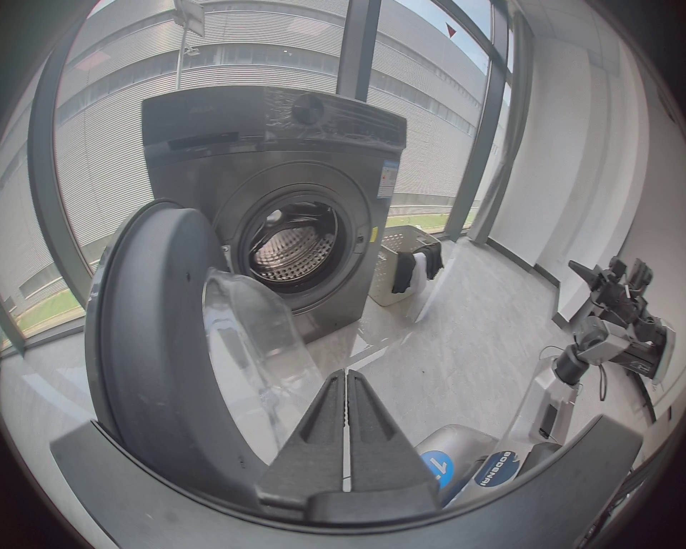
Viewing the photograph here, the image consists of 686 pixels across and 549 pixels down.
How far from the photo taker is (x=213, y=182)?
0.880 ft

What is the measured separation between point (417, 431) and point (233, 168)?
921mm

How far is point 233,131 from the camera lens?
23.3 cm

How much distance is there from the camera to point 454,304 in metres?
1.067

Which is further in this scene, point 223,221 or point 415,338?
point 415,338

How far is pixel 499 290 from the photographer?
1.251m

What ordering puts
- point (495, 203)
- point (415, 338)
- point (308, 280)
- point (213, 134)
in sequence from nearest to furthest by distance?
point (213, 134) < point (308, 280) < point (415, 338) < point (495, 203)

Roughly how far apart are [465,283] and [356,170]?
4.223ft

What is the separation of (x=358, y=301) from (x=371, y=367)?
283 millimetres

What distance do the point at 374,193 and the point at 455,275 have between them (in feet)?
3.887

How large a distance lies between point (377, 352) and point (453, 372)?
0.371m

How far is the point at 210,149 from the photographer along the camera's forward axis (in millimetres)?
231

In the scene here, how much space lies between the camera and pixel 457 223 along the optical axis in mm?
1756

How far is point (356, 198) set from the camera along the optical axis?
0.472m

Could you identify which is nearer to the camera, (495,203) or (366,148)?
(366,148)

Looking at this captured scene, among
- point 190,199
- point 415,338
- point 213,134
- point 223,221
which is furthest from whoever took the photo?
point 415,338

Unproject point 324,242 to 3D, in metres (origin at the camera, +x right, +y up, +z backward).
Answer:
(-0.060, 0.108, -0.617)

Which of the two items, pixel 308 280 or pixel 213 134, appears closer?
pixel 213 134

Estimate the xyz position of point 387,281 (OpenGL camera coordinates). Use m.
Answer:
(0.215, -0.029, -0.871)

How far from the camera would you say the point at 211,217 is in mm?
304

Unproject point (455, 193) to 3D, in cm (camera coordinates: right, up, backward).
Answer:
(112.5, 80.9, -156.7)

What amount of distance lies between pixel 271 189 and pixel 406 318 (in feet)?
2.882

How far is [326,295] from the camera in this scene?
640 mm
